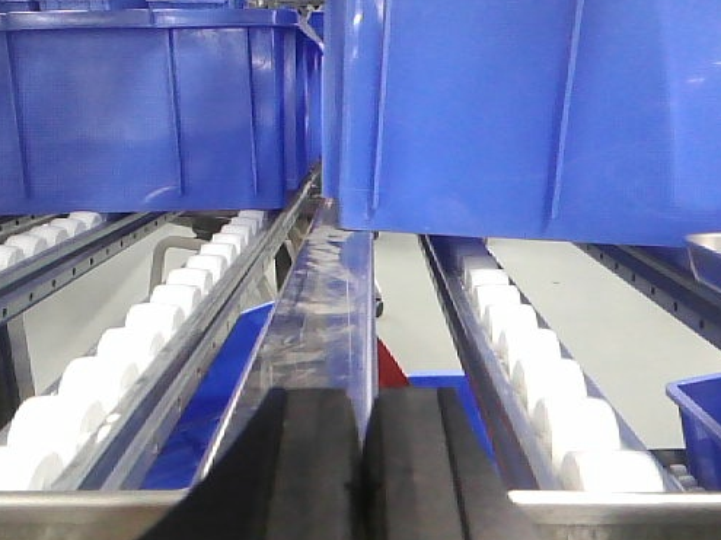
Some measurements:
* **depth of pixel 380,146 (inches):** 15.5
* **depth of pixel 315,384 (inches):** 9.6
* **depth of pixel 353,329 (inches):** 11.4
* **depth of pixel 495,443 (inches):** 10.9
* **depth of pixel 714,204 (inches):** 16.2
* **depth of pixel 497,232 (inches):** 16.4
